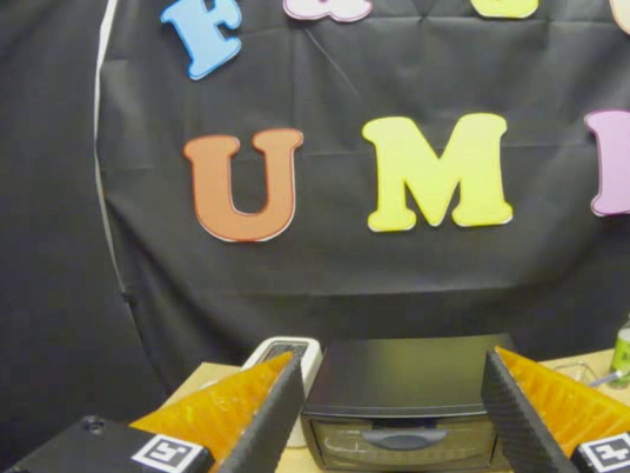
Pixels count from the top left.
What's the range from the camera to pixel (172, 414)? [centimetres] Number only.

10.1

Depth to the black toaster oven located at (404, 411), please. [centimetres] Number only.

43.1

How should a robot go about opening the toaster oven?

Grip the handle on the front of its door and pull gently outward and down.

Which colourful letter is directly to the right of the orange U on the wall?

The yellow letter M

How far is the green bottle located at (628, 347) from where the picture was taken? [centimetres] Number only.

49.6

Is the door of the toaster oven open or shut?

The toaster oven's door is shut.

